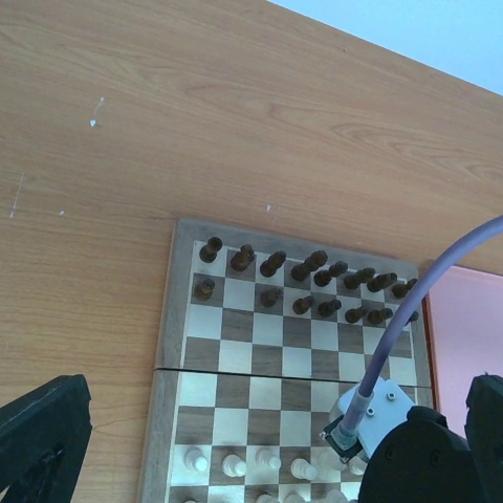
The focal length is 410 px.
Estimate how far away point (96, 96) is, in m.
0.435
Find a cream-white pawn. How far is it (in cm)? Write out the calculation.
Pixel: (302, 468)
Edges: (291, 464), (315, 476)
Span in the image = √((315 − 291)² + (476 − 464)²) = 27 px
Physical span ≈ 2.3 cm
Distance = focal length × physical span / span in the image = 410 × 2.3 / 27 = 34.9 cm
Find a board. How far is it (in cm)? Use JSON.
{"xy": [250, 372], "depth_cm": 37.2}
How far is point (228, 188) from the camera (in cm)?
45.9
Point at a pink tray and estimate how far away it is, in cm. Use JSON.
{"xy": [481, 330], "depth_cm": 52.5}
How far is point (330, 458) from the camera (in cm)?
36.1
